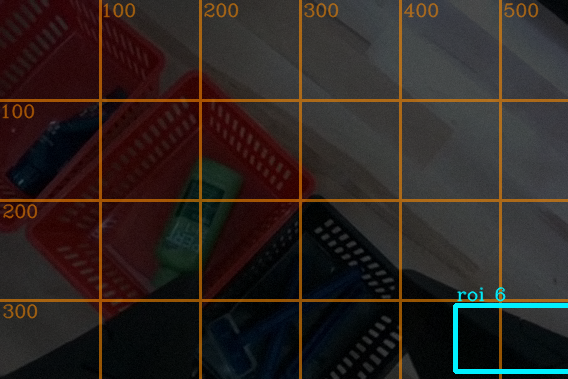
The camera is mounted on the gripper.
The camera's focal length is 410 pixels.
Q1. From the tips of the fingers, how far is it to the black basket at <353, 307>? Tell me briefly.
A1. The black basket at <353, 307> is 20.9 cm away.

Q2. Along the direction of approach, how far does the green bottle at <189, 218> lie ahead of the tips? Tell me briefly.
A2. Approx. 17.1 cm.

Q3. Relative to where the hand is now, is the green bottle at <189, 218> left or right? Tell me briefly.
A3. Left, as far as I can tell.

